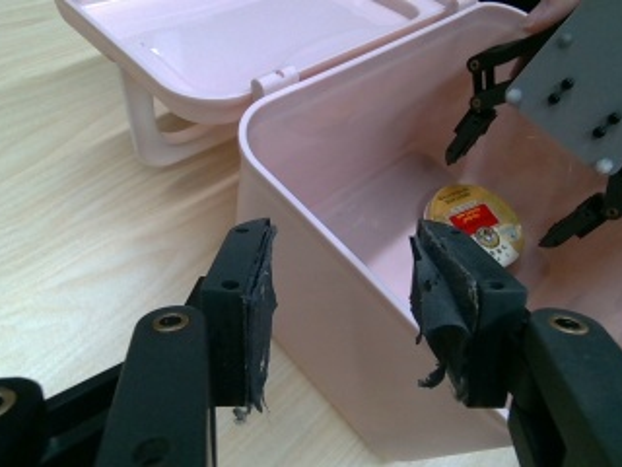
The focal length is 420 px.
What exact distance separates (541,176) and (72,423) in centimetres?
31.4

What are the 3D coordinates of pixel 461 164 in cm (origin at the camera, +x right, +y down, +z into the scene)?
(12.1, -5.5, 33.9)

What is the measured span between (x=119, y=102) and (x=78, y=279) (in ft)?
0.486

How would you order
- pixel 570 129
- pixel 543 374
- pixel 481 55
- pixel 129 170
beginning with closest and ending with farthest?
pixel 543 374 < pixel 570 129 < pixel 481 55 < pixel 129 170

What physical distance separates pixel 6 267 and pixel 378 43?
9.56 inches

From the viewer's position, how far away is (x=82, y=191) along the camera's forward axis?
0.894 ft

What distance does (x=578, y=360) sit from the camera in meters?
0.061

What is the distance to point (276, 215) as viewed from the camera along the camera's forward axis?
0.157 metres

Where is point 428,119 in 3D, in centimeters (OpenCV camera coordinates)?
(9.0, -8.7, 32.3)

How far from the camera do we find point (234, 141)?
32.3 centimetres

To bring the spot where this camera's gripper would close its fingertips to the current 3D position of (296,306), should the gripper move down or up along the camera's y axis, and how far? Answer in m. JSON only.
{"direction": "down", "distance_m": 0.026}

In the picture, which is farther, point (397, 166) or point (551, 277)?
point (397, 166)

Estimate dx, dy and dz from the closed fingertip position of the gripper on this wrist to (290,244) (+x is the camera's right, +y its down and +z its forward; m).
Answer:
(-0.017, -0.003, 0.049)

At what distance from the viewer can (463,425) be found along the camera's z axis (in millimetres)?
129

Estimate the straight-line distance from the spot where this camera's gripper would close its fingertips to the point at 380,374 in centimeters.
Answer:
7.4

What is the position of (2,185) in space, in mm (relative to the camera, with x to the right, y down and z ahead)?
(-194, -30, 262)

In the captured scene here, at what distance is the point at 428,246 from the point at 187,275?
0.613ft

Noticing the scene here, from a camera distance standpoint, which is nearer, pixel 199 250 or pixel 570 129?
pixel 570 129

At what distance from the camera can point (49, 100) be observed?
305mm

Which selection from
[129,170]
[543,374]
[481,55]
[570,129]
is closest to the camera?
[543,374]

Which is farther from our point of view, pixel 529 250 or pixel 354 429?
pixel 529 250

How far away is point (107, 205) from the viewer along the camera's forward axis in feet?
0.890

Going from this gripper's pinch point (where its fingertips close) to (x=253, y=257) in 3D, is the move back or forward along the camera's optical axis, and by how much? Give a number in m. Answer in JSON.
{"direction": "back", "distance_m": 0.026}

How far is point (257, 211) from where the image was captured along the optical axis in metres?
0.169

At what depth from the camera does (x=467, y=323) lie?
0.262 ft

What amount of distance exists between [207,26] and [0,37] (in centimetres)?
20.1

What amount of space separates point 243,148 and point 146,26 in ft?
0.466
